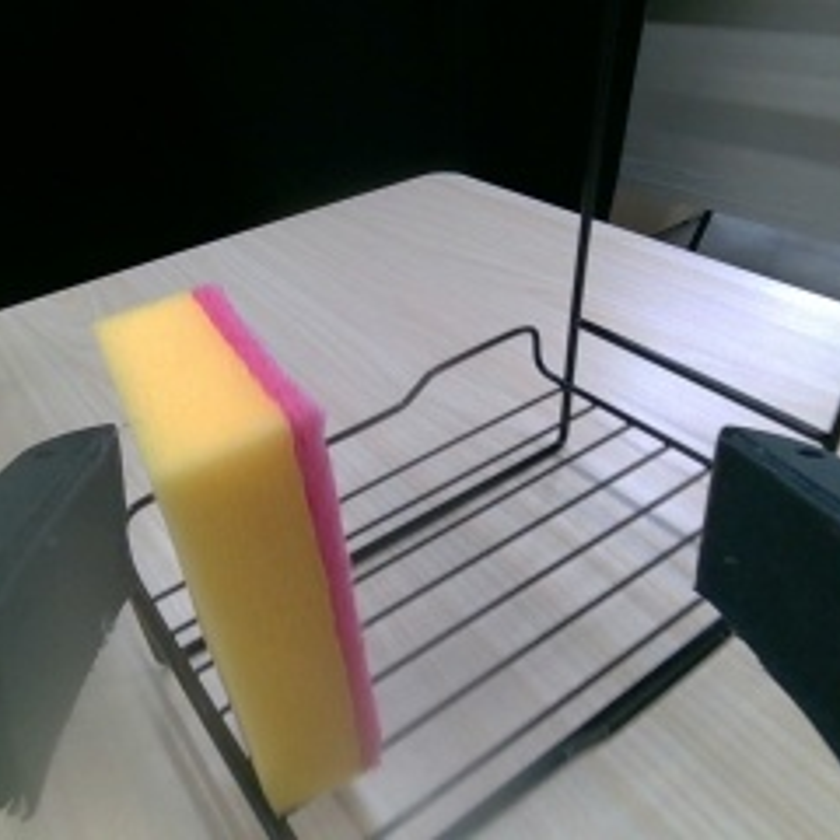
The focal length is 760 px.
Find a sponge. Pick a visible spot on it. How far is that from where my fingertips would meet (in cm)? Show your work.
Where the fingertips would meet: pixel (405, 463), depth: about 11.2 cm
Sponge: pixel (225, 421), depth: about 13.2 cm
Forward = object depth - fingertip depth = 13.2 - 11.2 = 2.0 cm
Right of the fingertips: about -2.9 cm
Down from the fingertips: about -0.6 cm
Total distance = sqrt(forward^2 + right^2 + down^2) = sqrt(2.0^2 + (-2.9)^2 + (-0.6)^2) = 3.6 cm
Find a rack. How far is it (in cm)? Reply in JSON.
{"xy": [523, 519], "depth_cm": 30.7}
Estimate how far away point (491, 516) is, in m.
0.310
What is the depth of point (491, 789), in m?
0.219
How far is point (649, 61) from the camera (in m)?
1.449
